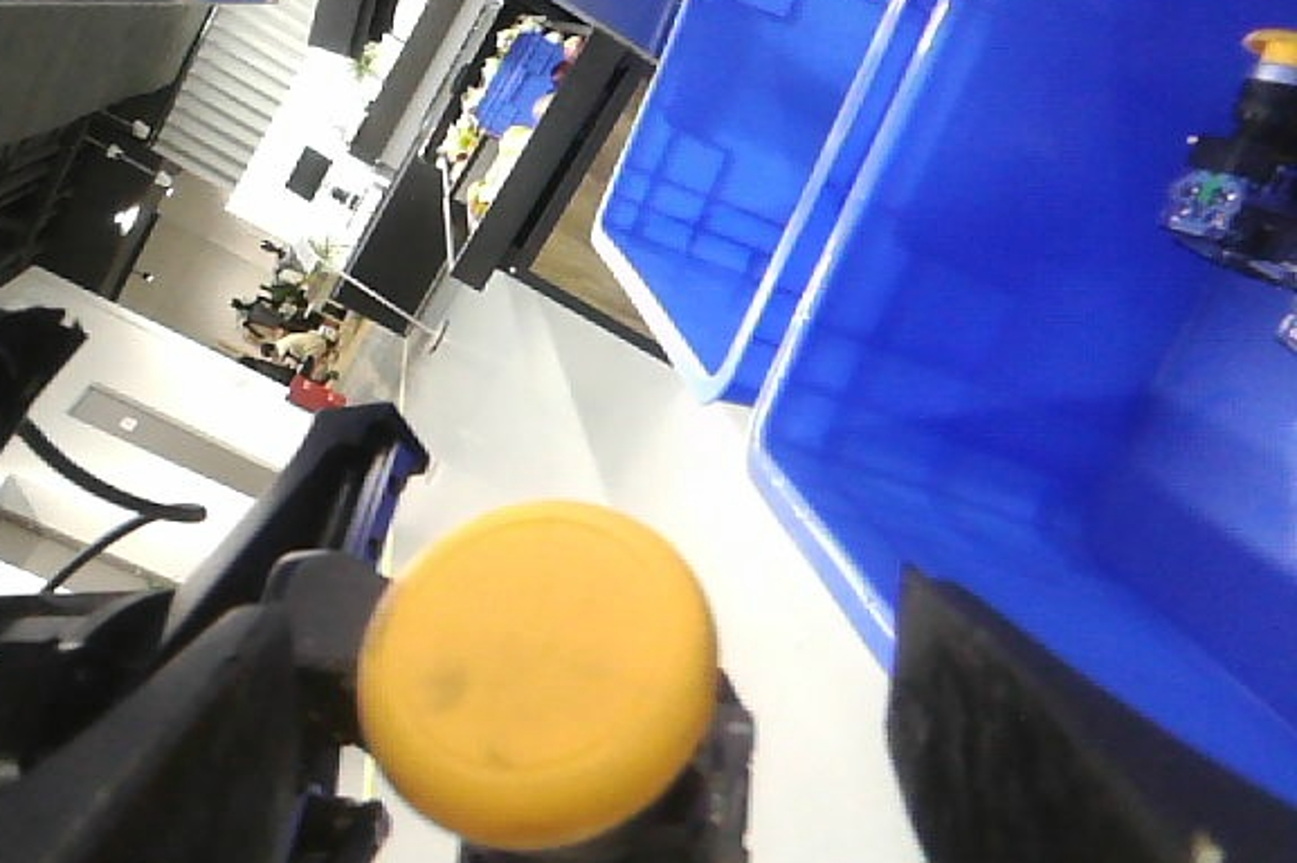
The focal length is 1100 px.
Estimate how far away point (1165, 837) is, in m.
0.07
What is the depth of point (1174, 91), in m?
0.45
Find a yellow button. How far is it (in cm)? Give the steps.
Location: (540, 661)
Edge pixels: (413, 804), (671, 547)
Size in the image = sqrt((671 - 413)**2 + (804 - 547)**2) = 364 px
Physical size ~ 3.8 cm
Distance from the camera = focal length * physical size / size in the image = 1100 * 3.8 / 364 = 11.5 cm
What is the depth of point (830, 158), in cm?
49.9
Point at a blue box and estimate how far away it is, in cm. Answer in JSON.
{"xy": [1030, 403], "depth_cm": 48.1}
